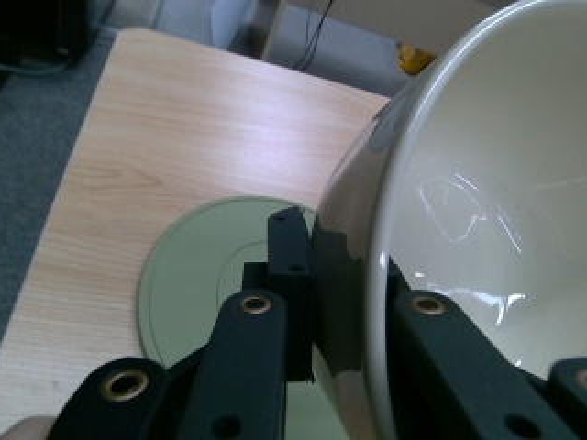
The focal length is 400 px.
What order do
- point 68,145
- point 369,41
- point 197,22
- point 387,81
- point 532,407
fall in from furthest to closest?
1. point 369,41
2. point 387,81
3. point 197,22
4. point 68,145
5. point 532,407

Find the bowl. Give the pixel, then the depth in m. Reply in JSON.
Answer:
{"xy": [532, 184], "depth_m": 0.149}

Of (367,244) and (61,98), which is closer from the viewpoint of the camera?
(367,244)

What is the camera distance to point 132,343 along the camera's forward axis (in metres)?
0.18

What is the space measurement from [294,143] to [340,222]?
0.26m

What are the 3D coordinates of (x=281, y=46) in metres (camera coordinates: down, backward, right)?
(-0.721, -1.652, -0.051)

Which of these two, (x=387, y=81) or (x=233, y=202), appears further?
(x=387, y=81)

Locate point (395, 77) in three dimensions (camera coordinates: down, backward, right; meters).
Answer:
(-0.763, -2.150, 0.544)

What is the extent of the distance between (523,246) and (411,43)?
152.8 centimetres

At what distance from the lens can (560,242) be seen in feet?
0.50

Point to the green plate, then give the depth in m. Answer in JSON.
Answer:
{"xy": [204, 283], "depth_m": 0.212}

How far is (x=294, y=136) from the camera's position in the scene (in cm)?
34.0

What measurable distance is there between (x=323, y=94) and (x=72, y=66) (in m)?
1.14

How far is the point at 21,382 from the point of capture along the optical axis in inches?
6.17

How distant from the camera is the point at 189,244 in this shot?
22.4cm

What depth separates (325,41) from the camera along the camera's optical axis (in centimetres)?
209.8

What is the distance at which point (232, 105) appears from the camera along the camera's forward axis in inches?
13.18

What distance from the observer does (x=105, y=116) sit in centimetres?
27.1

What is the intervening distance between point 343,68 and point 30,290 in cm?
199.5
